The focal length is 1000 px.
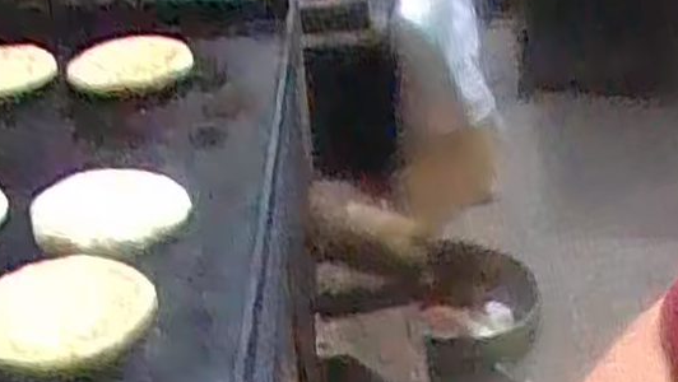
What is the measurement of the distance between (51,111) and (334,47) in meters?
0.295

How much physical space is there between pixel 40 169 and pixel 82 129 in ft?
0.241

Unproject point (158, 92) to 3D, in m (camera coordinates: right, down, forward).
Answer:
(-0.155, -0.084, 0.890)

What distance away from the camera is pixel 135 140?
0.950m

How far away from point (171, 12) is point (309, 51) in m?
0.194

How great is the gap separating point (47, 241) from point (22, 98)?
0.262 meters

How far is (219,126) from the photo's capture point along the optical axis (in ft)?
2.983

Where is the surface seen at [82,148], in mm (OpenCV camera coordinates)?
(-237, -38, 959)

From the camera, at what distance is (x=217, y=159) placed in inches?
37.42

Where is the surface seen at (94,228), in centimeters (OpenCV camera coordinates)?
(-16.7, 2.7, 70.8)

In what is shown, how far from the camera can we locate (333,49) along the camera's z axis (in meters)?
1.069

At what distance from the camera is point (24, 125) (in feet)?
3.113

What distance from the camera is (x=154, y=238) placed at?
2.309ft

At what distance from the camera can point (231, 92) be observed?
88.2 centimetres

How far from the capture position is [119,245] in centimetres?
71.3

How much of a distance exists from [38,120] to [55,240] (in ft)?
0.873

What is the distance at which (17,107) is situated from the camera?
93.4 cm
